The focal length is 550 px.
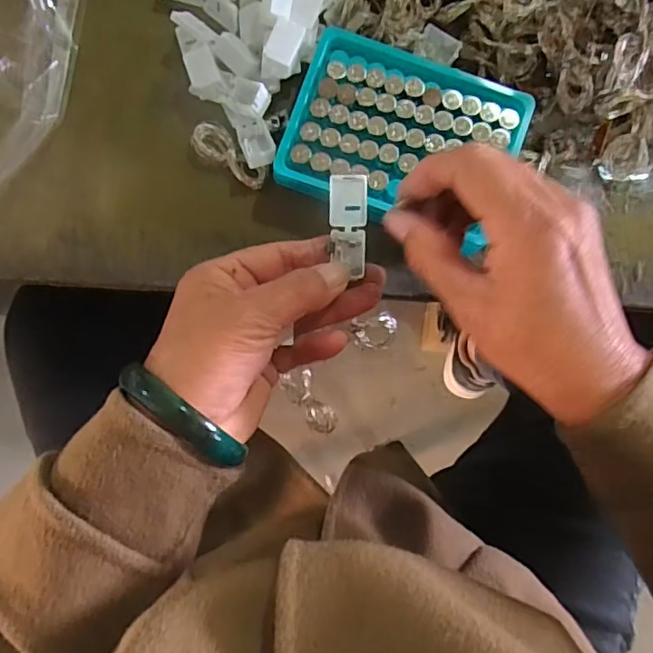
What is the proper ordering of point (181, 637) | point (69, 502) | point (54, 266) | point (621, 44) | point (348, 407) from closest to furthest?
point (181, 637), point (69, 502), point (621, 44), point (54, 266), point (348, 407)

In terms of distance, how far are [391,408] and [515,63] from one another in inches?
29.96

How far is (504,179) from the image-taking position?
0.715 feet

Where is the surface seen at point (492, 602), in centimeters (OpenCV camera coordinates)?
(7.2, 11.9, 23.9)

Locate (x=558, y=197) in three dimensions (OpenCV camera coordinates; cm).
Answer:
(9.4, -5.3, 22.6)

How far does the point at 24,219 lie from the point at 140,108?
0.321 feet

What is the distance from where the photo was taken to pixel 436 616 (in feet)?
0.633

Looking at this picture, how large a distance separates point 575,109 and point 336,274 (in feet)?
0.603

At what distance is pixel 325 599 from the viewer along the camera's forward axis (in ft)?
0.693

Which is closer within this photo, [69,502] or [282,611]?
[282,611]

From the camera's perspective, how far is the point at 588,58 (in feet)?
1.025

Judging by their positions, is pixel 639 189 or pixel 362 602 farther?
pixel 639 189

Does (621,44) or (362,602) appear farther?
(621,44)

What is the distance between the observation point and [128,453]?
22.9 centimetres

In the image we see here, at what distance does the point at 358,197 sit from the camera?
289 mm

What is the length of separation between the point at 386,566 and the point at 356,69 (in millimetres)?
262

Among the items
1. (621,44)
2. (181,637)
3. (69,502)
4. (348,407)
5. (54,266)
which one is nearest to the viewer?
(181,637)

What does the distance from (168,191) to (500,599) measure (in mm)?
284

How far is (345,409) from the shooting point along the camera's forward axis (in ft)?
3.384

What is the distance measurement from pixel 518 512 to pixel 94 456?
1.101 ft

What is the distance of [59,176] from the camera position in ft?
1.102

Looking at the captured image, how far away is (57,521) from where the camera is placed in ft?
0.738

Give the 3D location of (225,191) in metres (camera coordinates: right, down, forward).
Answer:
(-0.062, -0.083, 0.340)
